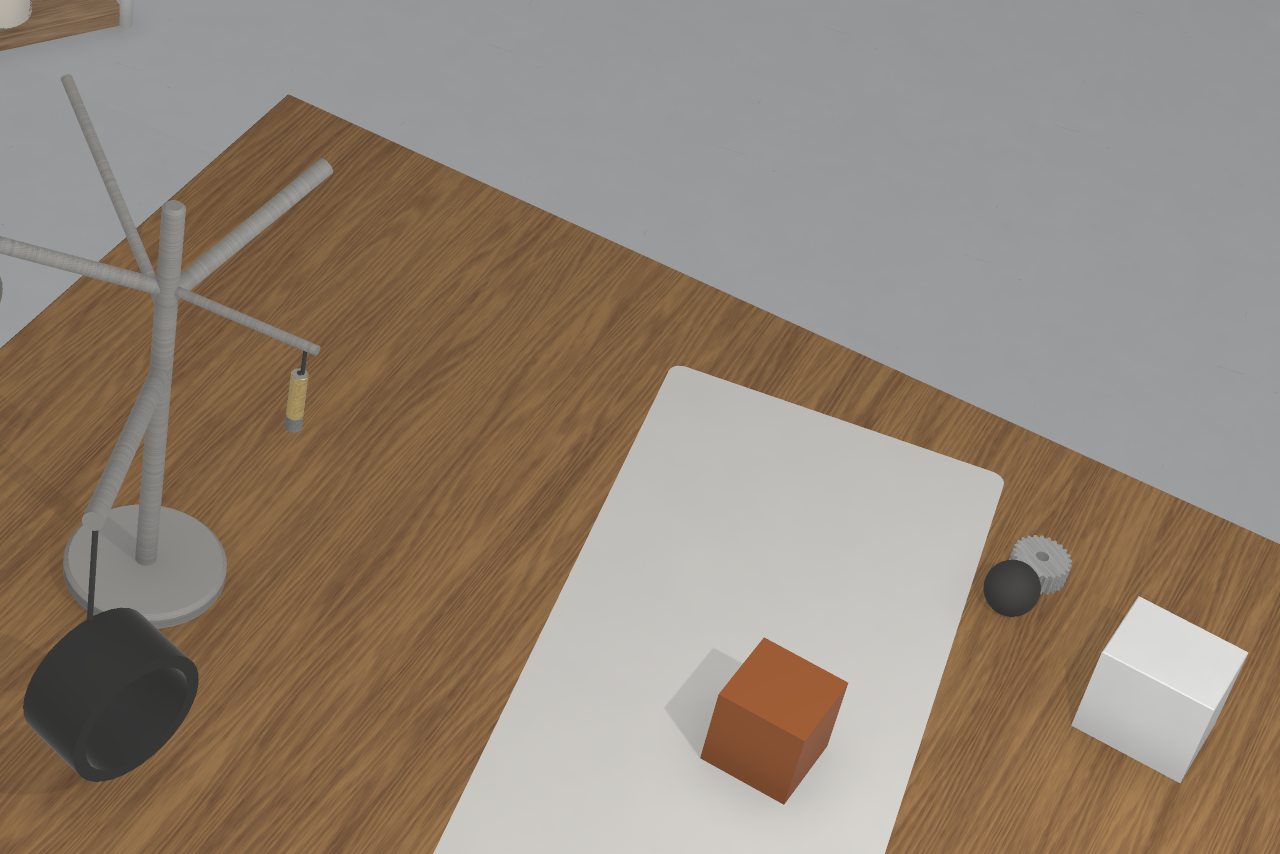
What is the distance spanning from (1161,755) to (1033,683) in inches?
4.04

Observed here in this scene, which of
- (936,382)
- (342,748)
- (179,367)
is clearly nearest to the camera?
(342,748)

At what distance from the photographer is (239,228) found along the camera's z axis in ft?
5.620

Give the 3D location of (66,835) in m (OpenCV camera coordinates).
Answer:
(-0.344, 0.245, 1.688)

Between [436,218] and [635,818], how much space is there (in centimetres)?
59.7

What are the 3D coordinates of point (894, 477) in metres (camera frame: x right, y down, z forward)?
(0.186, 0.037, 2.053)

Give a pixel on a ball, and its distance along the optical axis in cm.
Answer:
(1012, 588), 194.0 cm

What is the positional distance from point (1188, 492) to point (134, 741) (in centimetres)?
186.2

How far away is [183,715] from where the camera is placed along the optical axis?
1.703 metres

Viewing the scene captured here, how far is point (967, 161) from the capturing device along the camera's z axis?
12.170 ft

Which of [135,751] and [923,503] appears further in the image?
[923,503]

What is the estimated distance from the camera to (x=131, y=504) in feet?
6.230

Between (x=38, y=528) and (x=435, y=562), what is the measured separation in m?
0.265

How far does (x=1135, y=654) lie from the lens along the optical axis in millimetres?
1853

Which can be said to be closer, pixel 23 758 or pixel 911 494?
pixel 23 758

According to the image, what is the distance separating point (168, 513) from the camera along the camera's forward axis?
1.879 meters

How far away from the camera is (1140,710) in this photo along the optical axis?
1.861 meters

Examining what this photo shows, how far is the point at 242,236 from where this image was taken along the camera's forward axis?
1711mm
